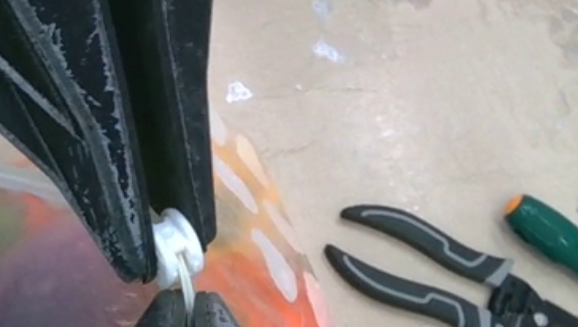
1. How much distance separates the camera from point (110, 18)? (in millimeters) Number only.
116
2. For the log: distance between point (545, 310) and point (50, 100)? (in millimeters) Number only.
365
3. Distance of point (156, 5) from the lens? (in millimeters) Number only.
119
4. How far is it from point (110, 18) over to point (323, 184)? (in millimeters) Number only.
341
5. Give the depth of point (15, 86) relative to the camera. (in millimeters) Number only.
138
